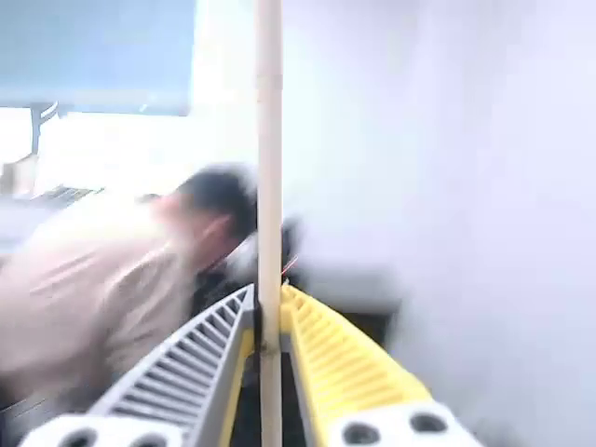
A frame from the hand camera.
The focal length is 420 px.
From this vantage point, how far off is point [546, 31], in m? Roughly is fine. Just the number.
1.12

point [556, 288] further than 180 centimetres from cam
no

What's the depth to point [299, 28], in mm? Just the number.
1718

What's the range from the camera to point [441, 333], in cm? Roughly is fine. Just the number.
161

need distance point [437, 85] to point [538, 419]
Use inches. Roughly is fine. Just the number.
47

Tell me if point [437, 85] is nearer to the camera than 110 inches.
yes

